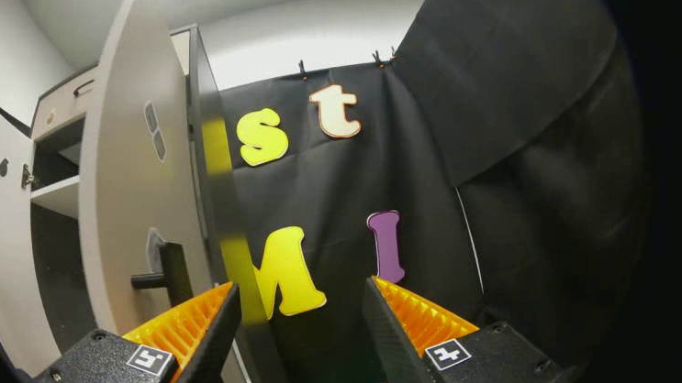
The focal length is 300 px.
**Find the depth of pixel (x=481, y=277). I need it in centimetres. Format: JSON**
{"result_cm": 118.8}

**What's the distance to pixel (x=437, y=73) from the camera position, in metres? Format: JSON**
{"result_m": 1.282}

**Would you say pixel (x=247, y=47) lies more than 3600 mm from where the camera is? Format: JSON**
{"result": false}

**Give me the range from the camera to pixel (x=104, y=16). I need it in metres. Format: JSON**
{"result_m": 1.391}

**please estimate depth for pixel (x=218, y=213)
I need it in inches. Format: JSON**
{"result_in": 14.3}

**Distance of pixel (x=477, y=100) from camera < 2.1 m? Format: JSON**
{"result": true}

